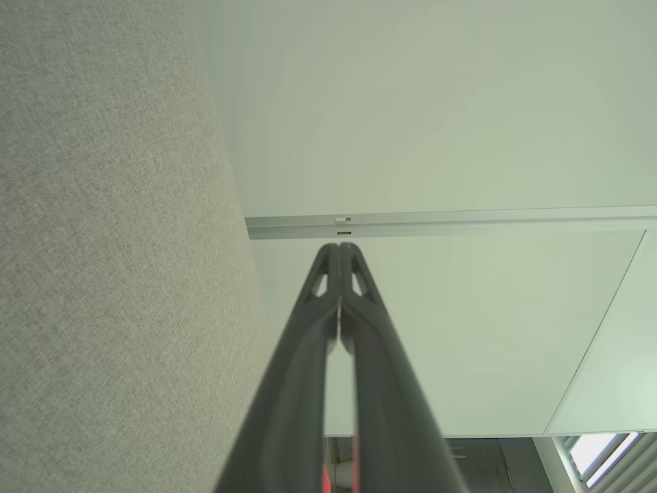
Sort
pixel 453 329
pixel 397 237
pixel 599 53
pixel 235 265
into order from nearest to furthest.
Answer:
pixel 235 265, pixel 599 53, pixel 397 237, pixel 453 329

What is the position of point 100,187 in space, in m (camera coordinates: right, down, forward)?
(-0.129, -0.034, 0.185)

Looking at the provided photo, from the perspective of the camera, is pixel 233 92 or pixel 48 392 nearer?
pixel 48 392

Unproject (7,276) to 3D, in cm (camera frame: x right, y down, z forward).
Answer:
(-13.6, 1.3, 13.6)

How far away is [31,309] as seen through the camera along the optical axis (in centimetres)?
14.7

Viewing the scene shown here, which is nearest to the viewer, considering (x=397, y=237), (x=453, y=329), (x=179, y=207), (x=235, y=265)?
(x=179, y=207)

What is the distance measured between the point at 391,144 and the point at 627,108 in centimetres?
43.9

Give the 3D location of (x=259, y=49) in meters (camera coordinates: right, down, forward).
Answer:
(-0.126, -0.362, 0.596)

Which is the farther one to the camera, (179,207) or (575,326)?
(575,326)

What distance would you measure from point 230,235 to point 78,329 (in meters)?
0.213

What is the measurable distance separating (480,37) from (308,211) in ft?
1.554

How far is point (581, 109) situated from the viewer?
1.979ft

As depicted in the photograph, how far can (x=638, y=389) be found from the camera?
38.87 inches

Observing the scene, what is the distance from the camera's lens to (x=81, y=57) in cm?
16.9

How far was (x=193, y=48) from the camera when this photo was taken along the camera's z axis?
29.5 cm

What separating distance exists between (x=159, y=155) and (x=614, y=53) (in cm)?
74.6

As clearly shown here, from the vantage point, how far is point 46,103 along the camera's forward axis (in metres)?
0.150

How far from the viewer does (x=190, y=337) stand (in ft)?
0.923

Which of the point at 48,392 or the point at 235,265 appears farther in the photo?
the point at 235,265

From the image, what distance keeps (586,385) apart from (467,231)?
69.4 cm

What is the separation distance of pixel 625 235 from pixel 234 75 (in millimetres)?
907

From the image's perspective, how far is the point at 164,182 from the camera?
0.810 feet

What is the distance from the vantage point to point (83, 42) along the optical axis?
17.0 centimetres
